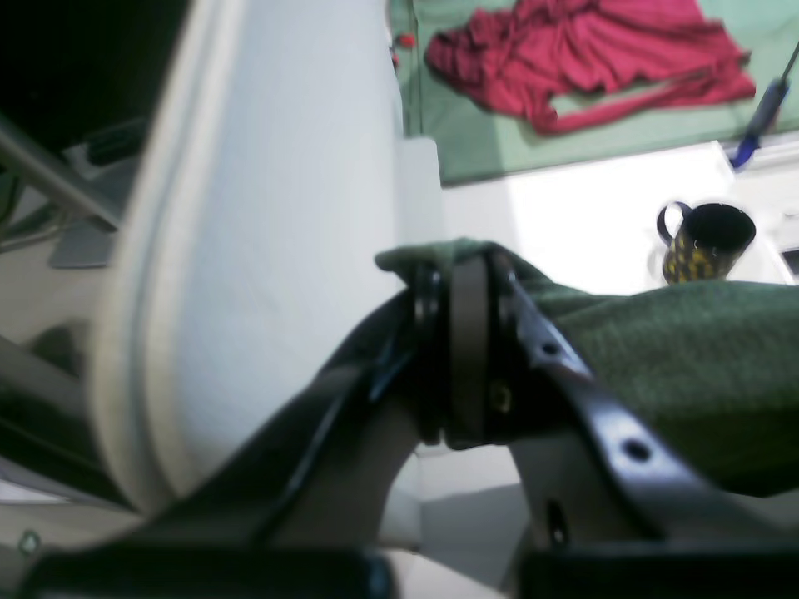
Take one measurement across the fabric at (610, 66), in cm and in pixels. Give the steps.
Actual size ~ 54.2 cm
Endpoints: (433, 66), (740, 66)
Size in the image = 740 - 433 = 307 px
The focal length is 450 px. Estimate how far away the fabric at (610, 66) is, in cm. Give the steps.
Distance = focal length * actual size / size in the image = 450 * 54.2 / 307 = 79.4 cm
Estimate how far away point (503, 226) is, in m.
0.695
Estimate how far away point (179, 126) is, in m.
0.176
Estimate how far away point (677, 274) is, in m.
0.592
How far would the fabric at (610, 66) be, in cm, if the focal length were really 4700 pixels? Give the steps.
Distance = focal length * actual size / size in the image = 4700 * 54.2 / 307 = 829.8 cm
